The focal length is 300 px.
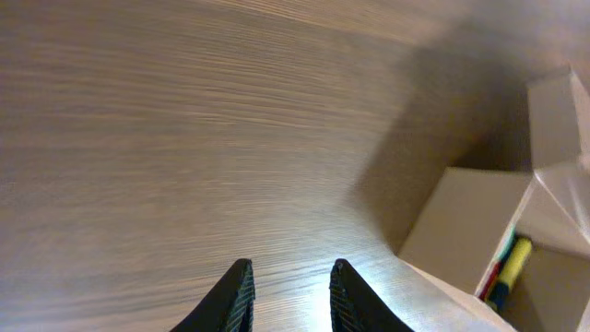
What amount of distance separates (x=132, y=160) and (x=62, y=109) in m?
0.061

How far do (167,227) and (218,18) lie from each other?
18.9 cm

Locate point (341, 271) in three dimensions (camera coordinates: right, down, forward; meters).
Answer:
(0.012, 0.029, 0.082)

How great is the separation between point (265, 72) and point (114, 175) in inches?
6.27

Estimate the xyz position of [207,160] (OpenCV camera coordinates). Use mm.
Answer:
(-80, -6, 269)

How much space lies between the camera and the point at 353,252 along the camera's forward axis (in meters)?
0.338

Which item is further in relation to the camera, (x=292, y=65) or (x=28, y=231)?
(x=292, y=65)

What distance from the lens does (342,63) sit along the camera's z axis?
1.037ft

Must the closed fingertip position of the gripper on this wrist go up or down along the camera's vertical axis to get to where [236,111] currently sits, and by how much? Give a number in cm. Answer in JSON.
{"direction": "up", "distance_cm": 8.5}

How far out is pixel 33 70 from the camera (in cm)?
21.8

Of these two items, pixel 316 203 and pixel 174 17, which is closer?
pixel 174 17

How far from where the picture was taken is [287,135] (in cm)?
29.7

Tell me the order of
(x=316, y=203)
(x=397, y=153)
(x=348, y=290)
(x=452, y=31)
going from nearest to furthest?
(x=348, y=290) < (x=316, y=203) < (x=397, y=153) < (x=452, y=31)

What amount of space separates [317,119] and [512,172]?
12.96 inches

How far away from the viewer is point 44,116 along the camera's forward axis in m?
0.221

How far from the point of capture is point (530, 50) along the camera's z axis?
1.438 ft

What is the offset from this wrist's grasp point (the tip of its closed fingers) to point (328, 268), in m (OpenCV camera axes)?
(0.036, 0.078, 0.231)

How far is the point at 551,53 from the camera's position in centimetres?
45.9

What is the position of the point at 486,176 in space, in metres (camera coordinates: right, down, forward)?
(0.208, 0.011, 0.326)

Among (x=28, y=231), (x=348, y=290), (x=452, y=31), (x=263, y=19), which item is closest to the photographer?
(x=348, y=290)

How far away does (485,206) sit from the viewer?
30.9 centimetres

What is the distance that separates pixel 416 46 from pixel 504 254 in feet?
1.012

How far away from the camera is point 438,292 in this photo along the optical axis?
1.298 feet

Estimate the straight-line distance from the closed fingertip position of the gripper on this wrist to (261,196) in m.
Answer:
0.199

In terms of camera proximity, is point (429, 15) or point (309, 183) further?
point (429, 15)

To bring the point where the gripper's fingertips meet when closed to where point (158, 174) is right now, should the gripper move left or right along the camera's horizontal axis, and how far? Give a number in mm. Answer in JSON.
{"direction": "left", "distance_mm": 117}

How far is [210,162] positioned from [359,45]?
20.0 centimetres
